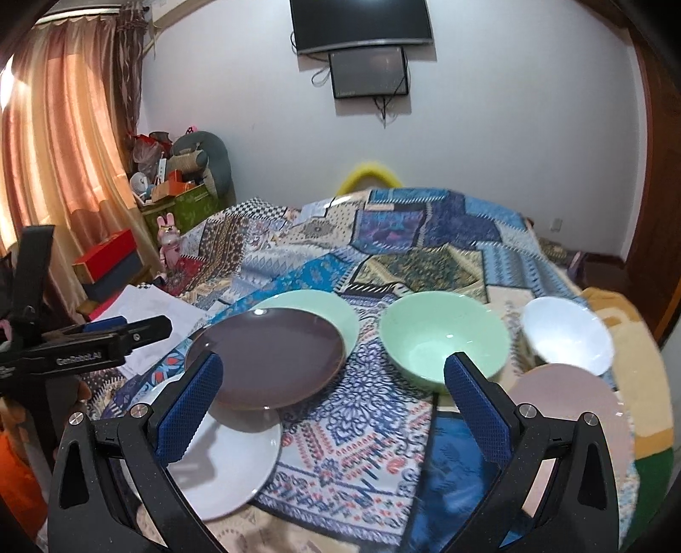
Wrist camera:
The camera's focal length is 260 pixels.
camera to the white plate @ (225, 460) distance pls
(Unit: inches) 7.9in
Between the green bowl @ (443, 339) and the patchwork cloth @ (383, 263), how far is it in inches? 8.5in
Okay, the pink rabbit toy @ (168, 242) versus the brown plate @ (264, 357): which one's closer to the camera? the brown plate
Is point (303, 230) further back in the scene than point (183, 227)? nope
Who's farther from the camera here, the patchwork cloth @ (383, 263) or the green bowl @ (443, 339)? the patchwork cloth
What's the length of the vector from the white plate @ (225, 460) to the pink rabbit toy @ (168, 242) in inches? 35.9in
Can you see whether point (184, 218) or point (311, 231) is farther from the camera? point (184, 218)
